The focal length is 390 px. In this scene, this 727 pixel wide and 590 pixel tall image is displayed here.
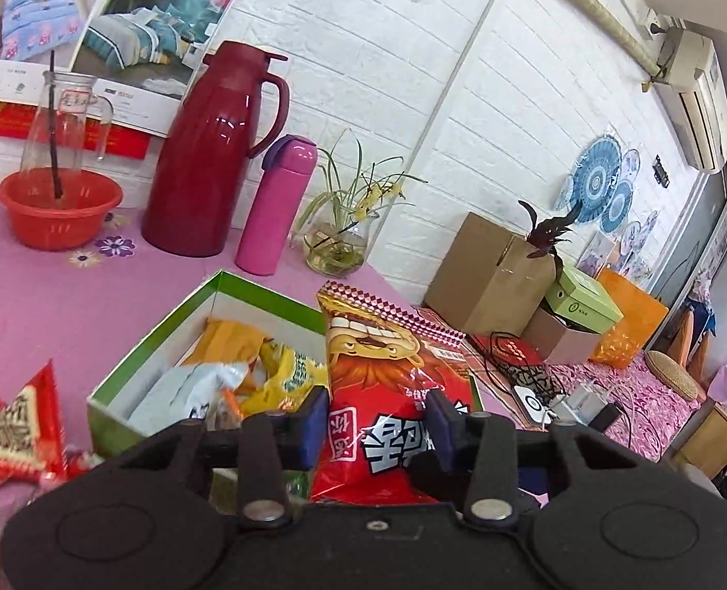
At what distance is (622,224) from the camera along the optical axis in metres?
1.228

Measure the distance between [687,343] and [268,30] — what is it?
2906 mm

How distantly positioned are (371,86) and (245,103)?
25.5 cm

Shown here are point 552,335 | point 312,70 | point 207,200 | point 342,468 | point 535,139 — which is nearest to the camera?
point 342,468

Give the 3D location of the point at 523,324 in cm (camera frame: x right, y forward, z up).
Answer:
(41.6, 94.4, -7.5)

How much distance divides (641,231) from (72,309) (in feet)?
6.026

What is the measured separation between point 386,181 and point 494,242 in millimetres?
272

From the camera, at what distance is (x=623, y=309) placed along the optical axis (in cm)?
105.5

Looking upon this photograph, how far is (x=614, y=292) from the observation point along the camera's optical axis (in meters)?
1.070

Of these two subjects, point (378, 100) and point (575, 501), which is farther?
point (378, 100)

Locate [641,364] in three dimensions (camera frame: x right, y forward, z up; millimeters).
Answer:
(1310, 1459, -321)

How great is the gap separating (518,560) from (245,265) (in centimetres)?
52.4

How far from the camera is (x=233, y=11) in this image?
1.438 ft

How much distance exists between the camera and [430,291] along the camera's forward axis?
36.63 inches

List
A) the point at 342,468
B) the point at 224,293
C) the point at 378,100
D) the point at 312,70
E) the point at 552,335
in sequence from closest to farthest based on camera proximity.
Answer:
the point at 342,468, the point at 224,293, the point at 312,70, the point at 378,100, the point at 552,335

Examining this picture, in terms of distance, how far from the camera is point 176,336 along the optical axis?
28.5 centimetres

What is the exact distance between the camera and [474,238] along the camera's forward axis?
840mm

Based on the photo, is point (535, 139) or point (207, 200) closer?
point (207, 200)

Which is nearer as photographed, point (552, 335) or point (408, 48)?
point (408, 48)

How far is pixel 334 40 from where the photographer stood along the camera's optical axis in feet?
1.750

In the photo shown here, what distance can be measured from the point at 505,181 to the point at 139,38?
2.683 ft

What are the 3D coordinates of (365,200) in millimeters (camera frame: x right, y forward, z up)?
(2, 500, 125)

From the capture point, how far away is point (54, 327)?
10.59 inches
